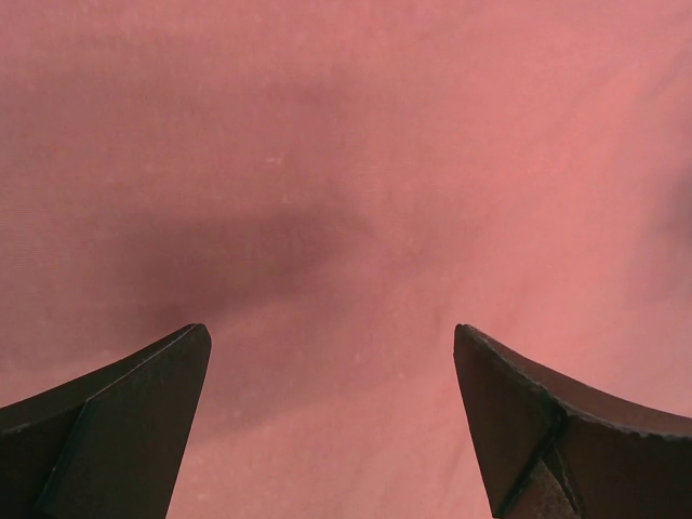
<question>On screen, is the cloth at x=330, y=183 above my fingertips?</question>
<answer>Yes.</answer>
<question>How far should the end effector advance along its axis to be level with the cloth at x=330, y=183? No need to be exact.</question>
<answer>7 cm from the fingertips.</answer>
